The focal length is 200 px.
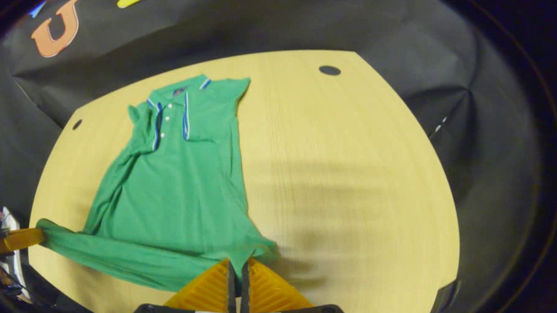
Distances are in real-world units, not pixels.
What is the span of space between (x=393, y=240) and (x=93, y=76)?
99.1 centimetres

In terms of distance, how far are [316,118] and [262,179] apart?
0.519 feet

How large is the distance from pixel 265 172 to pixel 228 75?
324mm

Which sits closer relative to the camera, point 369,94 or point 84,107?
point 369,94

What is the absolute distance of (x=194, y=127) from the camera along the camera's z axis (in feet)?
1.081

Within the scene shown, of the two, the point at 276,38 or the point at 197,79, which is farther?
the point at 276,38

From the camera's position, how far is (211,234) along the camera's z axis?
223mm

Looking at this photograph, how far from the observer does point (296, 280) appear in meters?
0.189

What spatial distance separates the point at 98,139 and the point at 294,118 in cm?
48.6

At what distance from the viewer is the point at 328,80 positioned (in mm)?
411

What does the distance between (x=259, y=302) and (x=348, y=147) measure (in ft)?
0.893

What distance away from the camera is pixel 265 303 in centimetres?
7.1

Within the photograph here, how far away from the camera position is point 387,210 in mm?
235

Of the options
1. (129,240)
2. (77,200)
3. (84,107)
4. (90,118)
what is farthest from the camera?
(84,107)

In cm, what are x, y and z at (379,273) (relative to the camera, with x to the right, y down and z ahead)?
(14.2, 16.0, 18.6)

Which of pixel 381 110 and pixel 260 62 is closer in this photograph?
pixel 381 110

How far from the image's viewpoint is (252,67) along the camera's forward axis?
46.0 cm

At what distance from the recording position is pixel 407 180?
0.259 m

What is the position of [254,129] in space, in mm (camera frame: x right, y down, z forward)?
(-39, -52, 327)

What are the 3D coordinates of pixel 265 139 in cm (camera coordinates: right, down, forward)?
(-2.0, -3.2, 31.3)

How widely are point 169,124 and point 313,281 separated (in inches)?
15.41

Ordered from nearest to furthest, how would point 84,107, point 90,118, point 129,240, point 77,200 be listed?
1. point 129,240
2. point 77,200
3. point 90,118
4. point 84,107

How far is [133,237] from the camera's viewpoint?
0.211 meters
